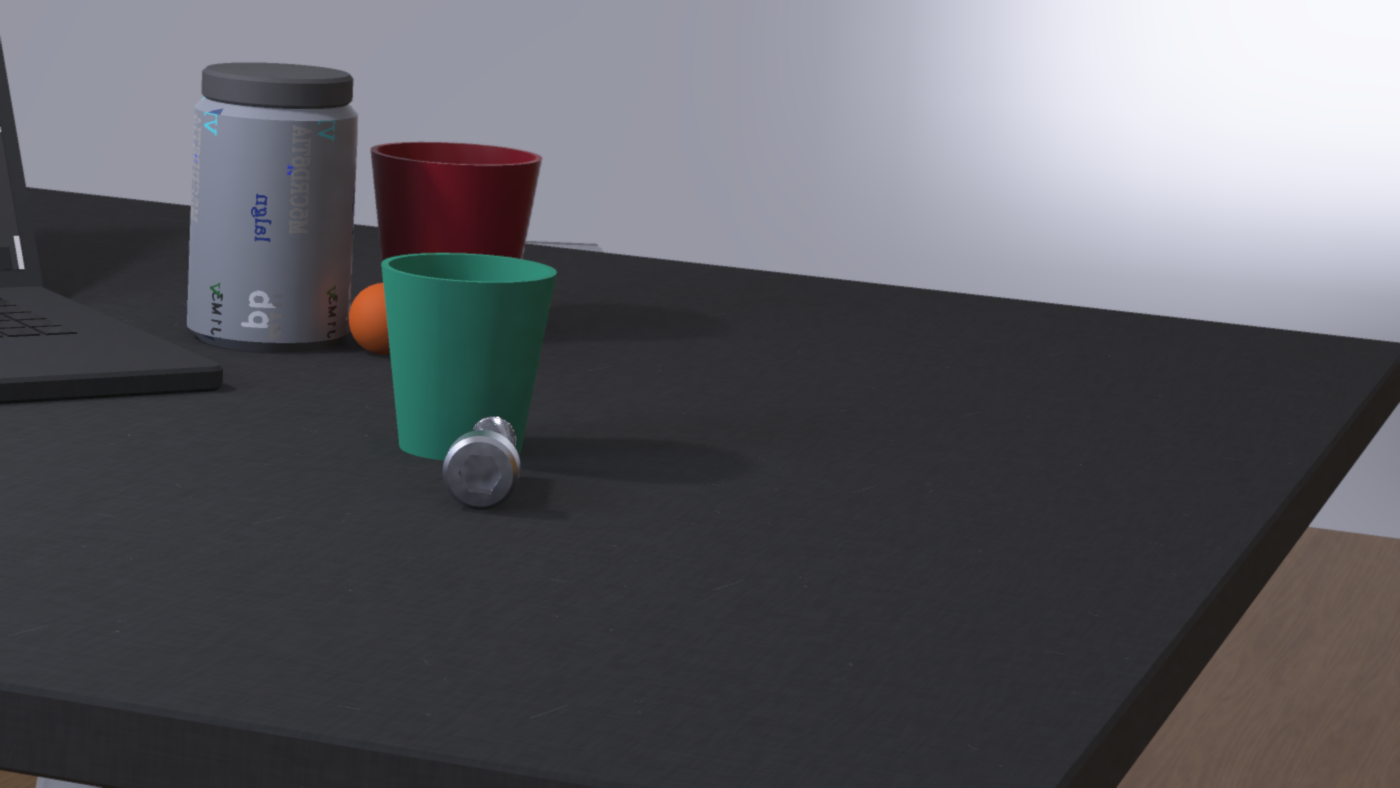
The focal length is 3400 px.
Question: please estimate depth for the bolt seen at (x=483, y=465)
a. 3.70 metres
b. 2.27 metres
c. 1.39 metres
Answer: c

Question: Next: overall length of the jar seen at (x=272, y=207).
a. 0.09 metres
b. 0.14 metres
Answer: b

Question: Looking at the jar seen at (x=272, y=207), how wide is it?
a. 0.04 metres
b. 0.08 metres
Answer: b

